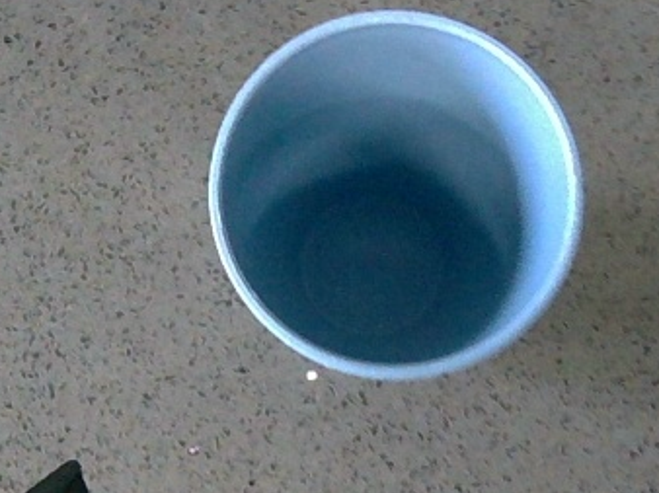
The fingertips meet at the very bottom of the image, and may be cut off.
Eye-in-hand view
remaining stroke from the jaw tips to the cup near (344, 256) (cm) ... 16.5
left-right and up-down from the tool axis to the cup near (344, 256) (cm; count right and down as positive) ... -0.3, 4.3
